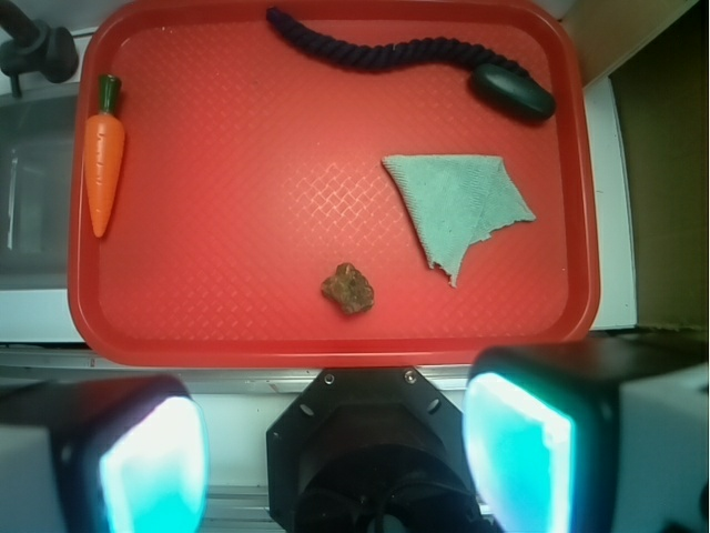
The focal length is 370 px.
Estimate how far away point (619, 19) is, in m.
0.244
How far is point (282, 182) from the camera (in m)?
0.286
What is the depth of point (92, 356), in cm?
27.8
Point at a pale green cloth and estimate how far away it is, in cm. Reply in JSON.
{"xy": [462, 205], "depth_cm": 28.2}
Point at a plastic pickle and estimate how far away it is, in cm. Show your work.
Location: (510, 89)
Edge pixels: (505, 108), (521, 76)
Size in the image = sqrt((521 - 505)**2 + (108 - 76)**2) = 36 px
True size ~ 2.7 cm
Distance from the camera = focal length * true size / size in the image = 370 * 2.7 / 36 = 27.8 cm
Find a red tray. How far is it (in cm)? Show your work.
Location: (222, 333)
Edge pixels: (72, 184), (590, 184)
Size in the image = 590 - 72 = 518 px
True size ~ 40.8 cm
Distance from the camera = focal length * true size / size in the image = 370 * 40.8 / 518 = 29.1 cm
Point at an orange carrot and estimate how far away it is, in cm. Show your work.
Location: (101, 157)
Edge pixels: (83, 156), (122, 156)
Size in the image = 122 - 83 = 39 px
True size ~ 2.9 cm
Distance from the camera = focal length * true size / size in the image = 370 * 2.9 / 39 = 27.5 cm
